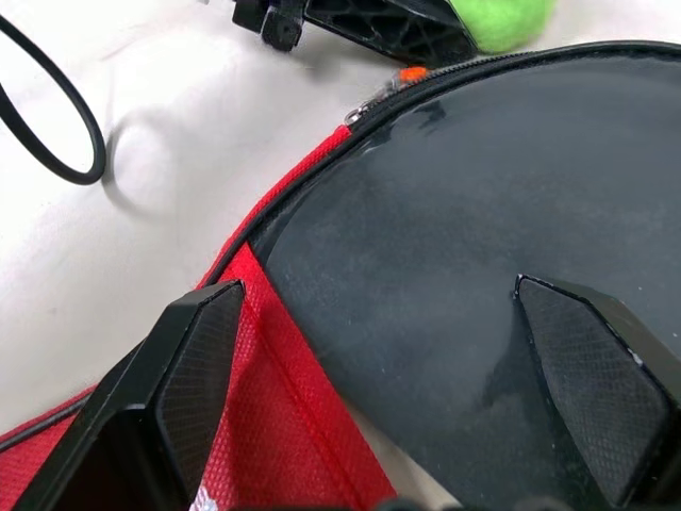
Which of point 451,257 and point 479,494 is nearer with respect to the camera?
point 479,494

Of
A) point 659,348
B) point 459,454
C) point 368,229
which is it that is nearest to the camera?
point 659,348

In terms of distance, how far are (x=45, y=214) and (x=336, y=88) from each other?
125 mm

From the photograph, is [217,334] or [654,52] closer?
[217,334]

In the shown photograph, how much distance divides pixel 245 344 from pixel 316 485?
1.39 inches

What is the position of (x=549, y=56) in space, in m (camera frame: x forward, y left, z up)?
(0.135, -0.069, 0.064)

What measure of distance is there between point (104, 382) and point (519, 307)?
91mm

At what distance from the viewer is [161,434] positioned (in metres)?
0.061

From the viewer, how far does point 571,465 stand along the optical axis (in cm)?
8.5

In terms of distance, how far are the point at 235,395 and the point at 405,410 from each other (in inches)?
1.52

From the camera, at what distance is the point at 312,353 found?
0.320 feet

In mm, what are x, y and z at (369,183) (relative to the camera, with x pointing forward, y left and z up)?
(123, -10, 21)

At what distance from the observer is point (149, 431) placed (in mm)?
60

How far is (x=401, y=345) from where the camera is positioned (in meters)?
0.101

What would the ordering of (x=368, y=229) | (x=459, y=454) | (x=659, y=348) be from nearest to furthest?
(x=659, y=348)
(x=459, y=454)
(x=368, y=229)

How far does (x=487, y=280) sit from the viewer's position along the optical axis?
0.351 ft

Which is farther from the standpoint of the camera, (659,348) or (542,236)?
(542,236)

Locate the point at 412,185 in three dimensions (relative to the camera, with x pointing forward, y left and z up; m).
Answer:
(0.121, -0.022, 0.020)

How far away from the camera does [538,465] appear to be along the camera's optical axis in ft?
0.281

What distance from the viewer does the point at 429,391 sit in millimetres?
95

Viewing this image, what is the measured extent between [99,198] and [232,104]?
2.58 inches

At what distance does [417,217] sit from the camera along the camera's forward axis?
0.383ft

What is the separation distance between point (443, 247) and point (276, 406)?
0.058m
